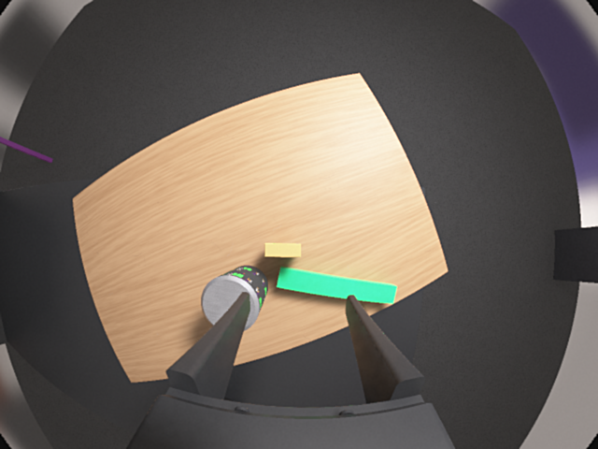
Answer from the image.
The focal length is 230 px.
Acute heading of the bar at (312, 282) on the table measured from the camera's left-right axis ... 11 degrees
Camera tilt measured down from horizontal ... 85 degrees
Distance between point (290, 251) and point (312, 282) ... 73mm
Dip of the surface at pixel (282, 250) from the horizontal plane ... 0 degrees
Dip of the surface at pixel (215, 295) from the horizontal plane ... 0 degrees
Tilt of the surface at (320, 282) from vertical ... 90 degrees
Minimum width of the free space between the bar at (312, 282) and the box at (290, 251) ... 18mm
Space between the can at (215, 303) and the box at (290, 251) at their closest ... 28mm
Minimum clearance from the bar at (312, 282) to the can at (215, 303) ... 14mm
